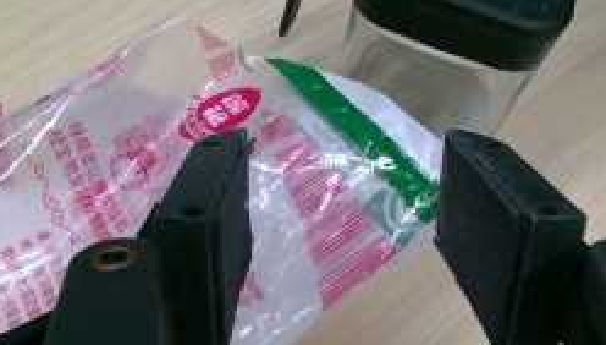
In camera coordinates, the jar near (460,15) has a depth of 16.8 centimeters.
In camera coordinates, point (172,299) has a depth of 7.8 centimeters.
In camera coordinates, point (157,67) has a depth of 17.7 centimeters.
